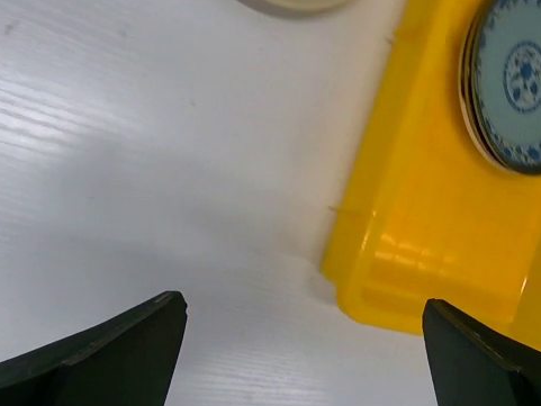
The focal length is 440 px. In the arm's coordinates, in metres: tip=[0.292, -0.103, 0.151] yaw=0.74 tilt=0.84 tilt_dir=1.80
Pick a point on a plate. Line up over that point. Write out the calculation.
Plate: at (535, 65)
Spot straight below the gripper: (199, 246)
Offset right in the picture ≈ 0.264 m
Offset up in the picture ≈ 0.131 m
Picture right, in the arm's axes = (cos(yaw), sin(yaw)) = (cos(0.74), sin(0.74)) = (0.738, 0.674)
Picture up, in the arm's axes = (-sin(yaw), cos(yaw)) = (-0.674, 0.738)
Move = offset right × picture right + offset up × picture up = 0.264 × (0.738, 0.674) + 0.131 × (-0.674, 0.738) = (0.107, 0.275) m
New position = tip + move = (0.292, -0.103) + (0.107, 0.275) = (0.399, 0.172) m
Length of the move = √(0.107² + 0.275²) = 0.295 m
Lined up to begin with (within 0.02 m)? 0.295 ≥ 0.02, so no
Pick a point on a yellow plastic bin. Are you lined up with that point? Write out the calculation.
Yellow plastic bin: at (435, 223)
Spot straight below the gripper: (199, 246)
Offset right in the picture ≈ 0.187 m
Offset up in the picture ≈ 0.006 m
Picture right, in the arm's axes = (cos(yaw), sin(yaw)) = (cos(0.74), sin(0.74)) = (0.738, 0.674)
Picture up, in the arm's axes = (-sin(yaw), cos(yaw)) = (-0.674, 0.738)
Move = offset right × picture right + offset up × picture up = 0.187 × (0.738, 0.674) + 0.006 × (-0.674, 0.738) = (0.134, 0.130) m
New position = tip + move = (0.292, -0.103) + (0.134, 0.130) = (0.426, 0.027) m
Length of the move = √(0.134² + 0.130²) = 0.187 m
Lined up (within 0.02 m)? 0.187 ≥ 0.02, so no
